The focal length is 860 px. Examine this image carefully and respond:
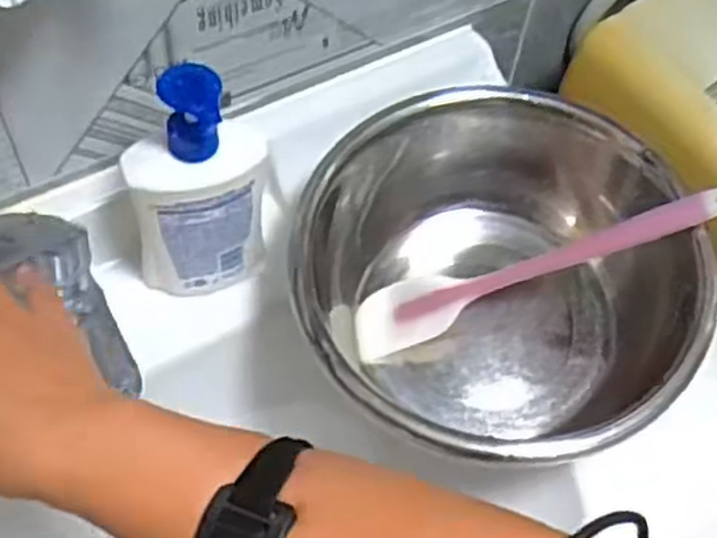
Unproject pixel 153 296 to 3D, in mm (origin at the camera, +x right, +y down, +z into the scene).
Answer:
(-150, 20, 629)

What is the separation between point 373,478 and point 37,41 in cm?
34.8

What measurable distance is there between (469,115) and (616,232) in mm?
131

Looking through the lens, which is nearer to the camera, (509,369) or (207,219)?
(207,219)

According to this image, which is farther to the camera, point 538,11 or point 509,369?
point 538,11

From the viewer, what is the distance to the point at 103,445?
0.368 meters

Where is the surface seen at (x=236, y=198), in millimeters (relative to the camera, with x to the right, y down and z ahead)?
(-79, -45, 554)

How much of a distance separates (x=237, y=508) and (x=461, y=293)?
0.322 m

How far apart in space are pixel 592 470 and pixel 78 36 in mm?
438

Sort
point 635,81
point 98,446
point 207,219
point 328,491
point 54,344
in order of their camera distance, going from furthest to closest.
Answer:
point 635,81 > point 207,219 > point 54,344 > point 98,446 > point 328,491

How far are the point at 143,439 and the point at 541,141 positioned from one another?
30.5 cm

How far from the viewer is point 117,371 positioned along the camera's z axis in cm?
50.0

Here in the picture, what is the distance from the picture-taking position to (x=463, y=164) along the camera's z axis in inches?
21.85

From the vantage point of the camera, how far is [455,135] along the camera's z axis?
1.785 feet

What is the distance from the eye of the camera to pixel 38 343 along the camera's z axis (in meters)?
0.404

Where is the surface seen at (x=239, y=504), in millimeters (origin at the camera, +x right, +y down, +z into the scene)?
(-46, 90, 331)

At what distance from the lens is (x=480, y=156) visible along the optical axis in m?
0.550

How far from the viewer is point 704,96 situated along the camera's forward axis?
667 millimetres

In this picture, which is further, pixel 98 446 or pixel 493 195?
pixel 493 195

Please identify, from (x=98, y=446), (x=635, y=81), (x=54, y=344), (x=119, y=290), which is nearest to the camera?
(x=98, y=446)

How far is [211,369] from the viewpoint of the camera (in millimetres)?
624

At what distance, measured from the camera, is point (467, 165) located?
1.823 ft

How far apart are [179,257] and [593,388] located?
30.5 cm
